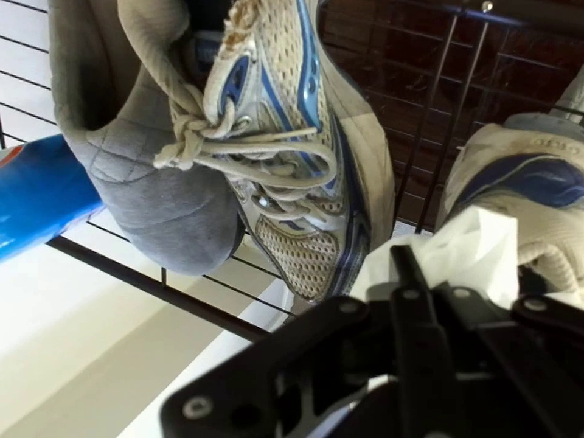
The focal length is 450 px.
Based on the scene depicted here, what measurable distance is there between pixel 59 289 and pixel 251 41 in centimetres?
99.2

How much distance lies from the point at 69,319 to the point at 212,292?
1.575 ft

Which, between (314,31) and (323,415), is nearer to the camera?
(323,415)

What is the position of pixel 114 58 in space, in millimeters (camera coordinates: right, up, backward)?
(-113, 103, -299)

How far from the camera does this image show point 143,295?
1.286m

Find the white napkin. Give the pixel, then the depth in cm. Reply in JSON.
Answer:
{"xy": [476, 246], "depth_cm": 14.3}

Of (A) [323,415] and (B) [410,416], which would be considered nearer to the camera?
(B) [410,416]

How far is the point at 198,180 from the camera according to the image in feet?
0.933

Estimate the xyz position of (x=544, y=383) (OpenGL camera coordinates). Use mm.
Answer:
(48, -31, -80)

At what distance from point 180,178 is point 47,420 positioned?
3.302 ft

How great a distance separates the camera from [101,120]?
0.275 m

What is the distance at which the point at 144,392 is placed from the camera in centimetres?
112.8

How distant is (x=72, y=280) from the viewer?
103.3cm

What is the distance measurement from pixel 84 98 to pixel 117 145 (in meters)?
0.052

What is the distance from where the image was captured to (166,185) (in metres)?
0.272

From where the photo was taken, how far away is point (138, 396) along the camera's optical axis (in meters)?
1.116

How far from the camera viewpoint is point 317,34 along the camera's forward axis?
8.14 inches

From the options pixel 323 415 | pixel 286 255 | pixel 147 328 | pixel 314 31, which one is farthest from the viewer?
pixel 147 328
